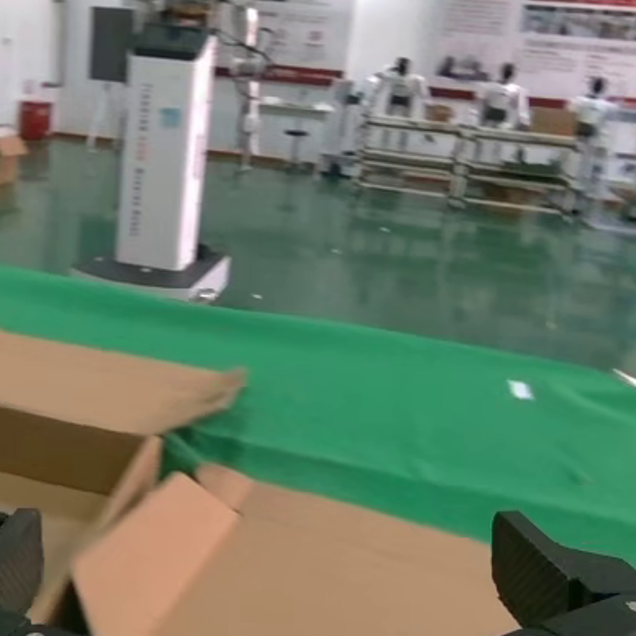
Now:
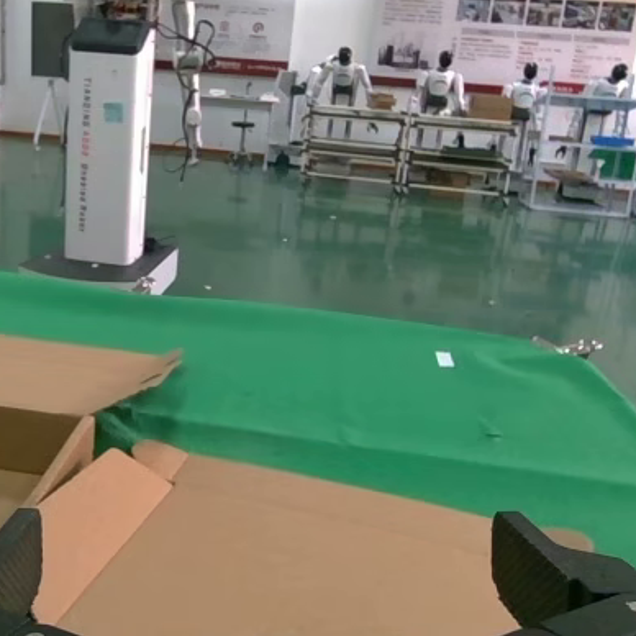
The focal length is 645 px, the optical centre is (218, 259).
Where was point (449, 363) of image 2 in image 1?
[526, 394]
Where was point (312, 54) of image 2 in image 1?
[369, 64]
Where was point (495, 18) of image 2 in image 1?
[562, 31]
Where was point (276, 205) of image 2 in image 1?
[326, 215]
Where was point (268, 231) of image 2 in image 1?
[318, 242]
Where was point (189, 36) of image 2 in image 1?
[248, 43]
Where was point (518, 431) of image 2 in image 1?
[607, 476]
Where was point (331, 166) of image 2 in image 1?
[385, 177]
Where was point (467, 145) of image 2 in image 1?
[528, 160]
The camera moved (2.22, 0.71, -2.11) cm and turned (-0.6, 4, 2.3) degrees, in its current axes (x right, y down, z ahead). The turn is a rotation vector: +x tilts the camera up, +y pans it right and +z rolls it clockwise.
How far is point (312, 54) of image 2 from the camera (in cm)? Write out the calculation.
In image 1: (369, 64)
Lens distortion: small
Corrected for the turn = (369, 64) rotated by (0.6, -4, -2.3) degrees = (315, 54)
Disparity in x = 315 - 312 = 3 px, too small to triangulate
Depth: about 669.8 cm
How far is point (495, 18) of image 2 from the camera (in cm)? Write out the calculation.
In image 1: (562, 31)
Lens distortion: small
Corrected for the turn = (562, 31) rotated by (0.6, -4, -2.3) degrees = (498, 19)
Disparity in x = 498 - 495 = 3 px, too small to triangulate
Depth: about 636.8 cm
